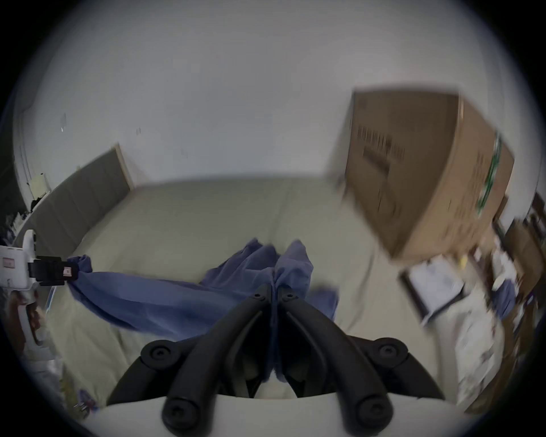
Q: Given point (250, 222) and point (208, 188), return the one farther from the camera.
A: The more distant is point (208, 188).
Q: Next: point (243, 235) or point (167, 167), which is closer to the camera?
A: Point (243, 235), by the look of it.
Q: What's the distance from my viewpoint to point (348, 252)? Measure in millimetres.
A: It's roughly 412mm from the lens.
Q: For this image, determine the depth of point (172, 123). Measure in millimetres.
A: It's roughly 679mm from the lens.
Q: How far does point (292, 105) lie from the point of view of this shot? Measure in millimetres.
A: Estimated at 640mm.
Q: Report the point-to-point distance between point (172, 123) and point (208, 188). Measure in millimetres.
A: 455mm or so.
